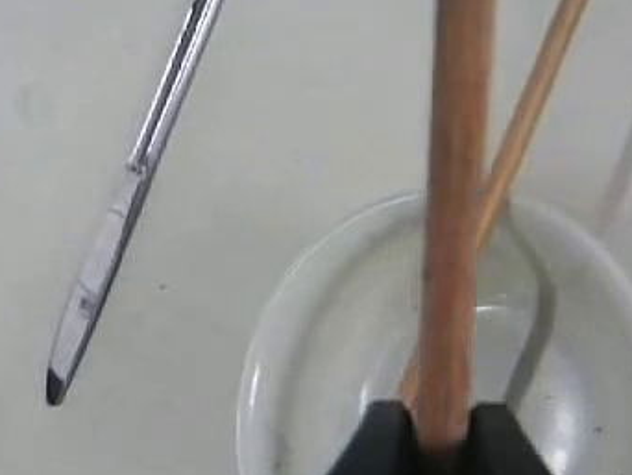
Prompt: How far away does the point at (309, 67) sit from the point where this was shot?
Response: 35.3 cm

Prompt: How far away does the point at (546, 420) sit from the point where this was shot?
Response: 27.2 cm

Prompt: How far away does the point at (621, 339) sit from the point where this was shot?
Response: 23.7 cm

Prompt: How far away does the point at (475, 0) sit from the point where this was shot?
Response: 9.3 cm

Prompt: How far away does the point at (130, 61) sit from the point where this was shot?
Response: 40.3 cm

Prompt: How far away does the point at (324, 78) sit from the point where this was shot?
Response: 34.9 cm

